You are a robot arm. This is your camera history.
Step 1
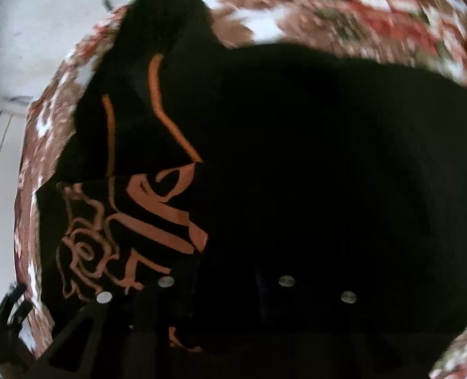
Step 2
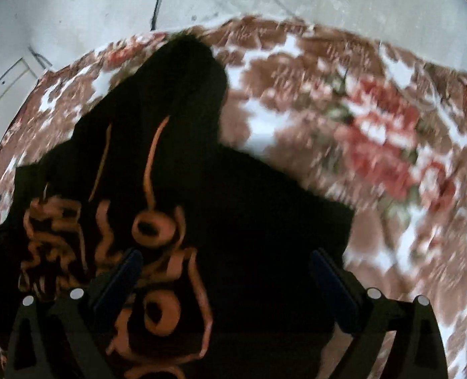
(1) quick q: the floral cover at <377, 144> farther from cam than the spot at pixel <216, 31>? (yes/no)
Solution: No
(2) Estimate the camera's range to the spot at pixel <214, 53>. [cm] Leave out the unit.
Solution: 37.9
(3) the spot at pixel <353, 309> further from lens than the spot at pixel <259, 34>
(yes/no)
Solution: No
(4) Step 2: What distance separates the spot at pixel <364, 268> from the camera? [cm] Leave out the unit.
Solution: 18.1
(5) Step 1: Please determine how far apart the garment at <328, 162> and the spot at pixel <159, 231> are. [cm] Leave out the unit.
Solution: 13.9
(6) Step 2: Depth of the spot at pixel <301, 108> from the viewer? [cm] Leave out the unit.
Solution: 29.9
